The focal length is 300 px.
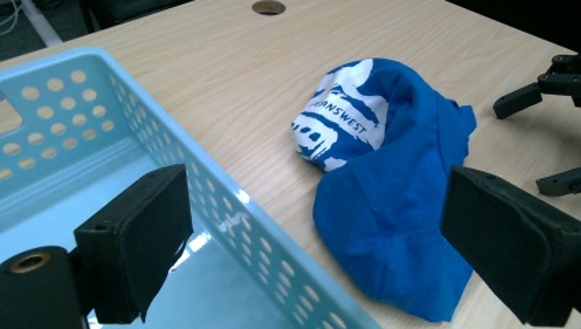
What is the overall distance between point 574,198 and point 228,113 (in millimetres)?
321

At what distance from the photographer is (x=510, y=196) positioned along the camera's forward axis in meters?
0.072

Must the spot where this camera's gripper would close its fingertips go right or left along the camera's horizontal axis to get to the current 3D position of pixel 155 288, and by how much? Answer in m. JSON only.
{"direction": "left", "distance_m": 0.043}

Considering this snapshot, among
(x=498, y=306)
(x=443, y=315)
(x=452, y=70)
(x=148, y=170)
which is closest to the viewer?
(x=443, y=315)

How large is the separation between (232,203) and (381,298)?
4.38 inches

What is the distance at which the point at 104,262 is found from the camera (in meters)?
0.061

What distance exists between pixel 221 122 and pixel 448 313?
235mm

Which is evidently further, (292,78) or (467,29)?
(467,29)

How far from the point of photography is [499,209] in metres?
0.072

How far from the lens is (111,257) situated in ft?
0.200

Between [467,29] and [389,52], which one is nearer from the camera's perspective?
[389,52]

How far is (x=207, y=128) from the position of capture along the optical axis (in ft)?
0.923

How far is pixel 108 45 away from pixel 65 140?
0.596 ft

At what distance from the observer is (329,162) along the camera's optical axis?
9.21 inches

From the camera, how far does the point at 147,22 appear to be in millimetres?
393

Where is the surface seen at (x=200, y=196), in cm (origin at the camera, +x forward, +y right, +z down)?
(19.1, -5.8, 2.0)

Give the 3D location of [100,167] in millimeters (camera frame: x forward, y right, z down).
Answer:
(245, -157, 3)

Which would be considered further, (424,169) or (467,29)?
(467,29)

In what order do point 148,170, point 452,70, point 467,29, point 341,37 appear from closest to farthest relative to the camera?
point 148,170 < point 452,70 < point 341,37 < point 467,29

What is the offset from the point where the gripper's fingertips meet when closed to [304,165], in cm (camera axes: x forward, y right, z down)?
(14.7, 0.3, -0.7)

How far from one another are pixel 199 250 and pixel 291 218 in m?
0.070

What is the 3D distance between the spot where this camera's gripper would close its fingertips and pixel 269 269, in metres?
0.070

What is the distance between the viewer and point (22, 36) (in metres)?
1.413

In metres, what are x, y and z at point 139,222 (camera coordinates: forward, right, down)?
(0.067, -0.034, 0.013)

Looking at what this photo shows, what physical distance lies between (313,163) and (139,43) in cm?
27.2

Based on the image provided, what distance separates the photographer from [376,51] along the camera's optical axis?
0.383 metres

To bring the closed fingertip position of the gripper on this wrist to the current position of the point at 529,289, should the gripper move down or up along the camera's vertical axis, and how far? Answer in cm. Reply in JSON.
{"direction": "down", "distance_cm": 2.0}
